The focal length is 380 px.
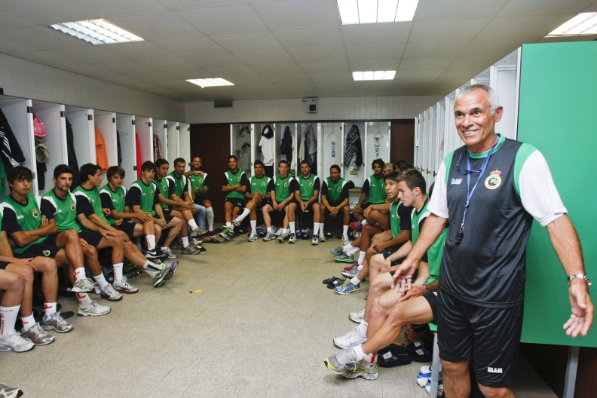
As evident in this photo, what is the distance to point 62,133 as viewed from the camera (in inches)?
162

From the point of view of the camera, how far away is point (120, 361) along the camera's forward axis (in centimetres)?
230

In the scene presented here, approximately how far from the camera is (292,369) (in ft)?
7.23

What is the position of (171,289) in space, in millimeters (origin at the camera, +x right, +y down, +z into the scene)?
(-1217, 863, 3597)

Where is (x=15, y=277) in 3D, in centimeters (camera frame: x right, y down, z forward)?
(-184, 51, 244)

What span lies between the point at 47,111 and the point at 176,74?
1.71m

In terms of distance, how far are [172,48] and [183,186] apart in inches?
84.8

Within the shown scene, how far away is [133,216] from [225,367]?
2681 mm

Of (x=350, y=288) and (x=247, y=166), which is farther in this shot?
(x=247, y=166)

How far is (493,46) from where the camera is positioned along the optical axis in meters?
3.96

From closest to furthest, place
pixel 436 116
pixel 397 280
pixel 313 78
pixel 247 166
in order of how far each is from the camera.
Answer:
pixel 397 280 → pixel 436 116 → pixel 313 78 → pixel 247 166

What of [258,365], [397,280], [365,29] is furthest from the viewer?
[365,29]

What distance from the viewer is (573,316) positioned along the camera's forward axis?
1.13 m

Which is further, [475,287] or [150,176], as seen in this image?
[150,176]

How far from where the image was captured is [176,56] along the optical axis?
4305 mm

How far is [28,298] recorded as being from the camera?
101 inches

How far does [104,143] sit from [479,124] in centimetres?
488

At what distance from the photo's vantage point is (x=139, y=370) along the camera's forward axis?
7.20 ft

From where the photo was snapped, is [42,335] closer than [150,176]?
Yes

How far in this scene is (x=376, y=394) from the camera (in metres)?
1.97

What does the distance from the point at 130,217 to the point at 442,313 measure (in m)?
3.80

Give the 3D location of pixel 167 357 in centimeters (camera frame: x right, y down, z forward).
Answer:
(-81, 99, 233)

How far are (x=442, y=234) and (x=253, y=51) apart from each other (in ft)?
10.1
